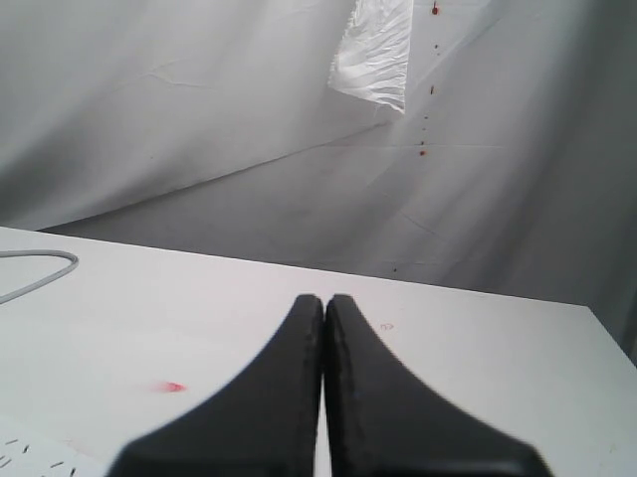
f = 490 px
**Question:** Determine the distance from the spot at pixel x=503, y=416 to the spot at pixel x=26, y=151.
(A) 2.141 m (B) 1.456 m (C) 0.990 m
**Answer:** C

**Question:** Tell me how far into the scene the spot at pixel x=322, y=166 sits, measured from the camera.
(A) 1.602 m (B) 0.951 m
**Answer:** B

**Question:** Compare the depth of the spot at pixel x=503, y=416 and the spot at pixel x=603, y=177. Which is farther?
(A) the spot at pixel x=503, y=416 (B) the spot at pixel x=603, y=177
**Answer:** B

